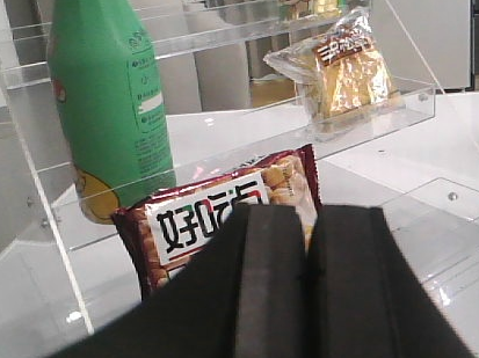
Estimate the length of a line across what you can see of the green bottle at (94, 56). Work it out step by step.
Physical size: about 6.3 cm
Endpoints: (49, 66), (152, 45)
Size in the image = sqrt((152 - 49)^2 + (66 - 45)^2) = 105 px
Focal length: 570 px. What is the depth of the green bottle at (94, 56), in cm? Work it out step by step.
Depth = focal length * physical size / size in the image = 570 * 6.3 / 105 = 34.2 cm
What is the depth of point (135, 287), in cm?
48.5
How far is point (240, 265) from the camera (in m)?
0.091
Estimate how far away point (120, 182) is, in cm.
36.8
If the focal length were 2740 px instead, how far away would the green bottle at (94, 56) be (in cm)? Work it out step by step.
Depth = focal length * physical size / size in the image = 2740 * 6.3 / 105 = 164.4 cm
